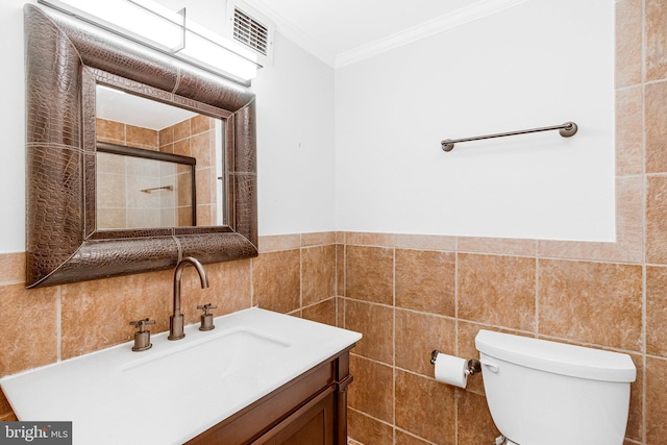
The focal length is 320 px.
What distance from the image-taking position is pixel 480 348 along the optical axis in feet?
4.20

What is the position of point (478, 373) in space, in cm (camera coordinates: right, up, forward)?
(64, -67, 143)

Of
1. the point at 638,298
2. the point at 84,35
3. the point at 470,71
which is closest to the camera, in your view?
the point at 84,35

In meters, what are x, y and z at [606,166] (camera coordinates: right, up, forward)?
(1.00, 0.21, 1.18)

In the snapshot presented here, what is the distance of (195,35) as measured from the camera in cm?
112

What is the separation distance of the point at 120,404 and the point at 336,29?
5.62 feet

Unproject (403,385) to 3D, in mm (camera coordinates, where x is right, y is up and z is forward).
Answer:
(361, -835, 1657)

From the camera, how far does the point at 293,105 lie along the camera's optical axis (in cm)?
163

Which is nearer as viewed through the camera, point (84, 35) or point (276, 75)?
point (84, 35)

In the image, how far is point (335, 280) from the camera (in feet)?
6.23

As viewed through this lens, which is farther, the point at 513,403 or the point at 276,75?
the point at 276,75

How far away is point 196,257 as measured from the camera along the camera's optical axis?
1.16m

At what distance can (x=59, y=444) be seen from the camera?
60cm

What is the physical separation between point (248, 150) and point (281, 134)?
0.27 m

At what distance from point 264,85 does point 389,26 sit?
2.29 feet

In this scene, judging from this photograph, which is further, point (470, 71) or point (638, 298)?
point (470, 71)

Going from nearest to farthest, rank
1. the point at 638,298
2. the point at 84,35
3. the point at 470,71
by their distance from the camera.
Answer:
1. the point at 84,35
2. the point at 638,298
3. the point at 470,71

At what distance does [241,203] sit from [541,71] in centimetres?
133

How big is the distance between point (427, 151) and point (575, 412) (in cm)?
116

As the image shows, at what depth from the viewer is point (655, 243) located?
110 centimetres

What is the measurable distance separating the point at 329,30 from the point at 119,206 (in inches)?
50.8

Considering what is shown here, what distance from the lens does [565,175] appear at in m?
1.26

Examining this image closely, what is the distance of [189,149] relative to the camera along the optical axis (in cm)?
120
